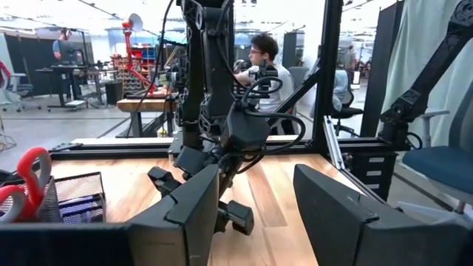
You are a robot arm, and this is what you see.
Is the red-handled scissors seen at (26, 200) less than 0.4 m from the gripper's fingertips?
yes

